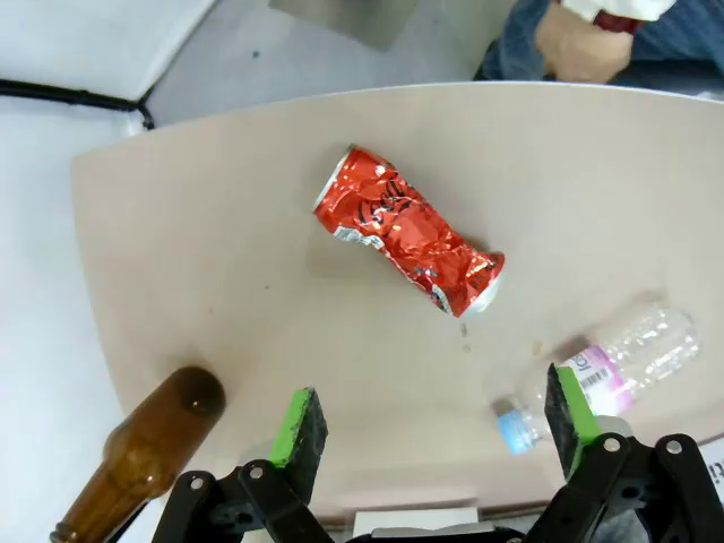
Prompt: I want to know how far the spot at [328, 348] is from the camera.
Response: 0.300 m

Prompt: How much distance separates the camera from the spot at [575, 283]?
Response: 0.321 m

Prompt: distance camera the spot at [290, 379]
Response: 0.299 m

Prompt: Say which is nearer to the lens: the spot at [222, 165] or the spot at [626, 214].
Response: the spot at [222, 165]

